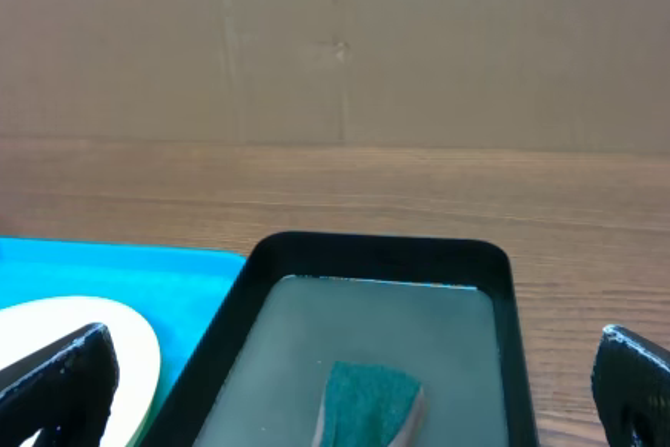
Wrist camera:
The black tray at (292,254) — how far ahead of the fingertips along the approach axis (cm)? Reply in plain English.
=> The axial distance from the jaws to the black tray at (292,254) is 25.7 centimeters.
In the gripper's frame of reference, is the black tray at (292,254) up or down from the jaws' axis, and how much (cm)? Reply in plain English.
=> The up/down move of the end effector in its own frame that lines it up with the black tray at (292,254) is 15.3 centimeters down.
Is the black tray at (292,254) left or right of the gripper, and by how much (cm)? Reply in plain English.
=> The left/right displacement of the black tray at (292,254) relative to the tool tip is 4.8 centimeters left.
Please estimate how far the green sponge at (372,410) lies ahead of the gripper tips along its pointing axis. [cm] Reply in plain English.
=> Ignoring sideways offset, the green sponge at (372,410) is ahead of the fingertips along the gripper's axis by 11.1 centimeters.
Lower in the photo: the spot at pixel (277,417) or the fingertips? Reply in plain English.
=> In the photo, the spot at pixel (277,417) appears lower than the fingertips.
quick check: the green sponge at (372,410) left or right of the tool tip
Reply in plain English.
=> With the gripper as reference, the green sponge at (372,410) sits to the right.
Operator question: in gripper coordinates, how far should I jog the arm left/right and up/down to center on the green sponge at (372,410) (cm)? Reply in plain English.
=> The sideways and vertical offset from the gripper's axis to the green sponge at (372,410) is 1.0 centimeters right and 15.1 centimeters down.
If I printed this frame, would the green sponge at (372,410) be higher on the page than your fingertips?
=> No.
